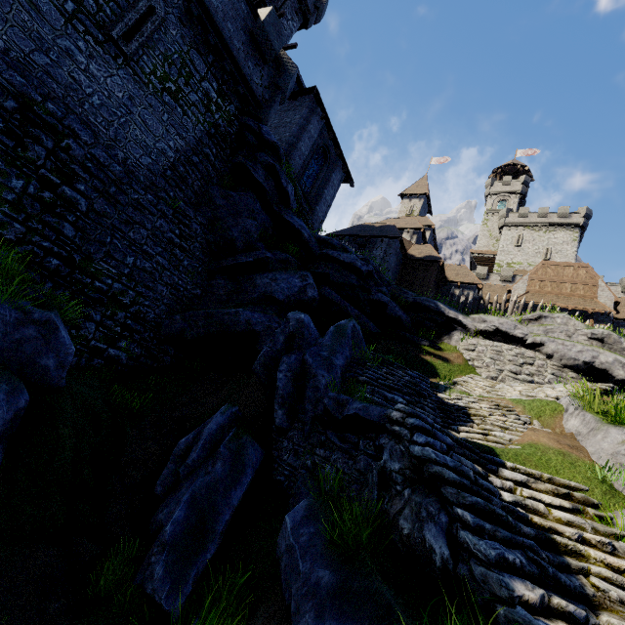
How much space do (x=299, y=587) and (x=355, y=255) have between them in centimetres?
1589

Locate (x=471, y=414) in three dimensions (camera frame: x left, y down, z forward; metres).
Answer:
(-4.44, 2.85, 8.73)

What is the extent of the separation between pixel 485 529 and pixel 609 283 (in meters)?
46.7

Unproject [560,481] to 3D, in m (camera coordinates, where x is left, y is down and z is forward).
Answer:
(-4.70, 3.22, 5.93)

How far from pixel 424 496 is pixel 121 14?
15792mm

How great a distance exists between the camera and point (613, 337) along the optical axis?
51.0ft

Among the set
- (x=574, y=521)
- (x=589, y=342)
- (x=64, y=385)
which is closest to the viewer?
(x=574, y=521)

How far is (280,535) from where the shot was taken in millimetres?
5262

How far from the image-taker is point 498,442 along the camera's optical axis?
7383 mm

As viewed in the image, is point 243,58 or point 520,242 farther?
point 520,242

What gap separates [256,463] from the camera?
24.5 ft

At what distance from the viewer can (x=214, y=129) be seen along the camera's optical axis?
13805 mm

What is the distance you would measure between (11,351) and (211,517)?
16.9 ft

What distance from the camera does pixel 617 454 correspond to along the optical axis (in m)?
6.41

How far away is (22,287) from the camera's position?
19.9 feet

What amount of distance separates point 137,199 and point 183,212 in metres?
1.82

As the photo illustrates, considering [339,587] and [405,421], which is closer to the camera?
[339,587]

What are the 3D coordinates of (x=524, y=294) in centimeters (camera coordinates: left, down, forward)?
(-1734, -148, 2552)

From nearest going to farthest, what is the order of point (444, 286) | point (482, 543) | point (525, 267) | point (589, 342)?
1. point (482, 543)
2. point (589, 342)
3. point (444, 286)
4. point (525, 267)

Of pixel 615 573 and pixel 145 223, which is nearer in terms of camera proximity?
pixel 615 573

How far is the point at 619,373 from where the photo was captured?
14359 mm

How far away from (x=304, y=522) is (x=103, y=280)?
973 centimetres

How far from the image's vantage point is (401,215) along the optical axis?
43.2 meters
